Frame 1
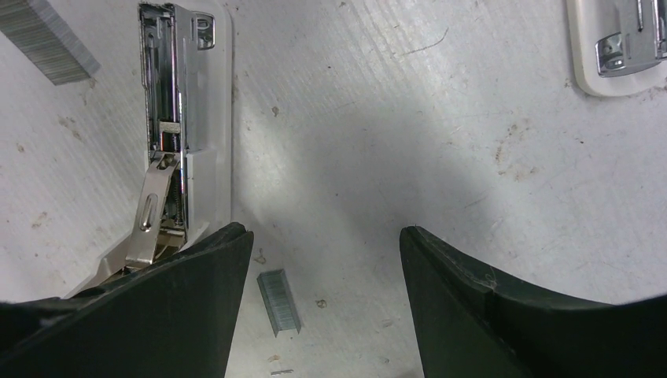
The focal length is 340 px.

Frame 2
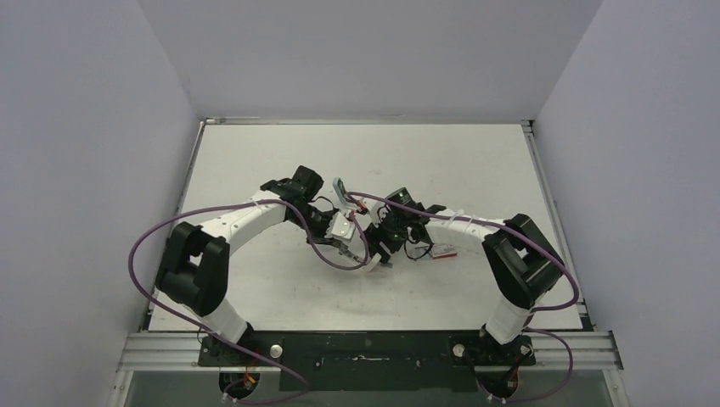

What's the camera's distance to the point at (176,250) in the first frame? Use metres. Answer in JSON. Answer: {"answer_m": 0.133}
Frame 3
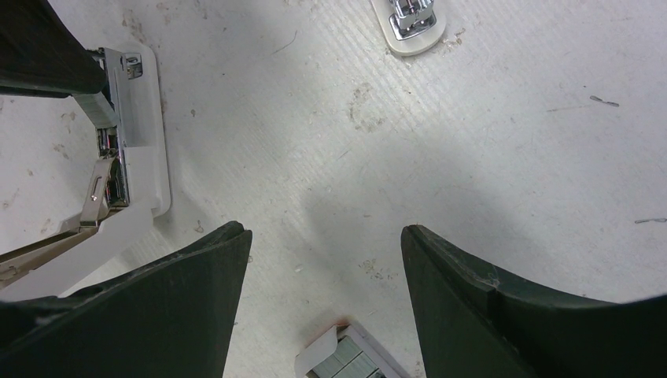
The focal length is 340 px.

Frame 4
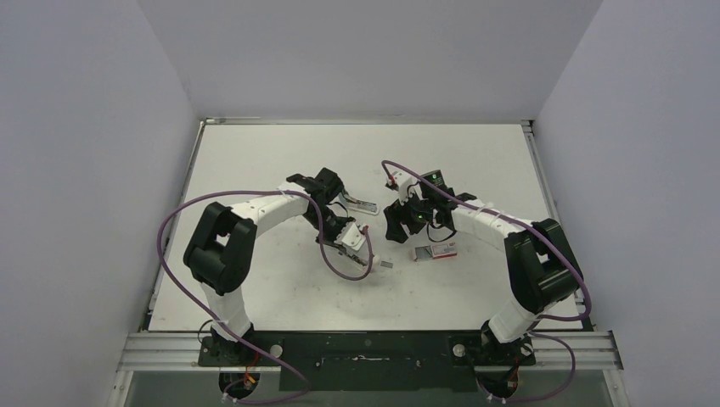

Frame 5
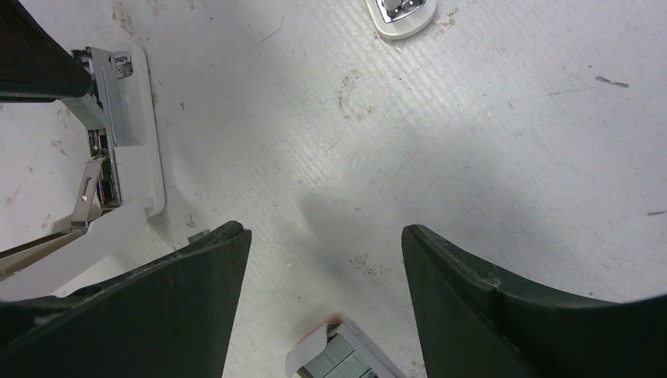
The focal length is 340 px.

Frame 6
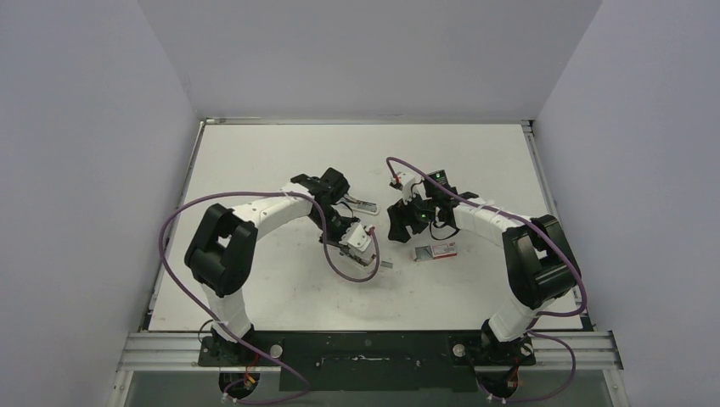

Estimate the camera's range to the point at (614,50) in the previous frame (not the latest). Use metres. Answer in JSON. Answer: {"answer_m": 0.142}
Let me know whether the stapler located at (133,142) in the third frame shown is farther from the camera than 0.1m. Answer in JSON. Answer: {"answer": true}
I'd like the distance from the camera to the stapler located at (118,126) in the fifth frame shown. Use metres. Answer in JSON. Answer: {"answer_m": 0.189}
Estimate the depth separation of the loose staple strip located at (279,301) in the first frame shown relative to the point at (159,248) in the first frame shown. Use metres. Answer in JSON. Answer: {"answer_m": 0.042}
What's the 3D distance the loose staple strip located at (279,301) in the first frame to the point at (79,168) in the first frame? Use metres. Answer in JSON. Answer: {"answer_m": 0.123}
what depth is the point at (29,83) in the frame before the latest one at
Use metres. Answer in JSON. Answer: {"answer_m": 0.139}
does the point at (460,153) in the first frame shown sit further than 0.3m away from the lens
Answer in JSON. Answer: {"answer": false}
